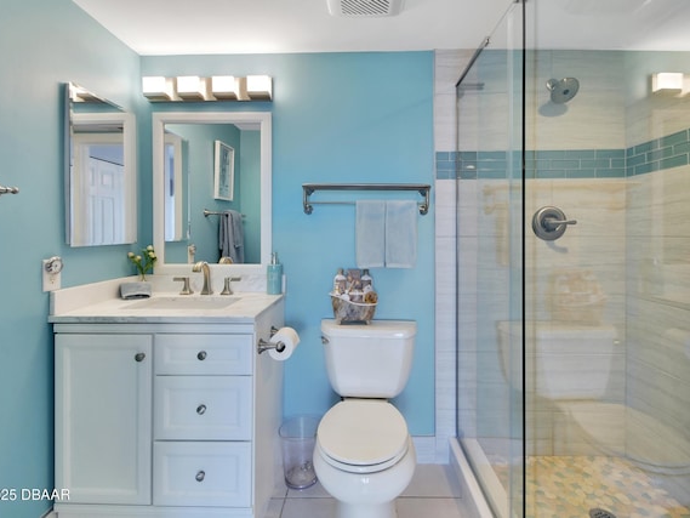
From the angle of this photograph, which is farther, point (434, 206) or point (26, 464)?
point (434, 206)

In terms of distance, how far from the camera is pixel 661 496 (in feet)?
4.25

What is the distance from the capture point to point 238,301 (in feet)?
6.15

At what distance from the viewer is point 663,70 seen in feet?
3.78

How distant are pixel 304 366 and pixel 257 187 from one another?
38.8 inches

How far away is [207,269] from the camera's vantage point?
6.67 feet

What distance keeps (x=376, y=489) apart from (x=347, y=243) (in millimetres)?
1146

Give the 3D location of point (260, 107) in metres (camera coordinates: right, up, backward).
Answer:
(-0.45, 0.81, -2.06)

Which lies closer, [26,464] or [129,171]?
[26,464]

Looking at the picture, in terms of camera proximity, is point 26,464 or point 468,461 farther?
point 468,461

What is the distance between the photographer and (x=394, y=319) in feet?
6.63

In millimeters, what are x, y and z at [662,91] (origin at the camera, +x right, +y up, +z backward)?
(1016, 535, -1184)

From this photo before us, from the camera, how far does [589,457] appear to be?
1488mm

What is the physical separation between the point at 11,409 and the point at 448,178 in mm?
2040

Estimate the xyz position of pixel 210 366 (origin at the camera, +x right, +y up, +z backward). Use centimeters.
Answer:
(-52, -42, -150)

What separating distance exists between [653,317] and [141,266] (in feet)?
7.40

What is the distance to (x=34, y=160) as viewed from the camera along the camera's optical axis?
1481mm

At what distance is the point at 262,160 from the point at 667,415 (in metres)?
2.01

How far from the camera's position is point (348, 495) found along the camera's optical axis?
4.30 feet

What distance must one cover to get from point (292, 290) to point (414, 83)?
1.27m

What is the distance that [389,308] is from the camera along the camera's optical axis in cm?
202
